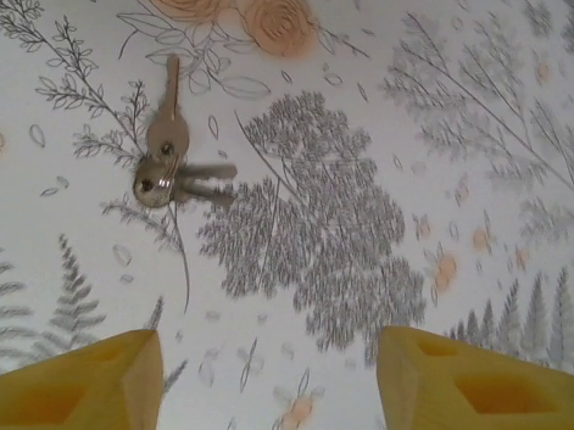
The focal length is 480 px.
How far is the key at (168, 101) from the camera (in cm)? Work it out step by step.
True span: about 3.6 cm
Edge pixels: (168, 60), (168, 156)
Span in the image = 156 - 60 = 96 px
Distance = focal length * true span / span in the image = 480 * 3.6 / 96 = 18.0 cm
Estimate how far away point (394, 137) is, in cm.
21.8
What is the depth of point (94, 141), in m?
0.170
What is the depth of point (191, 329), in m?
0.187
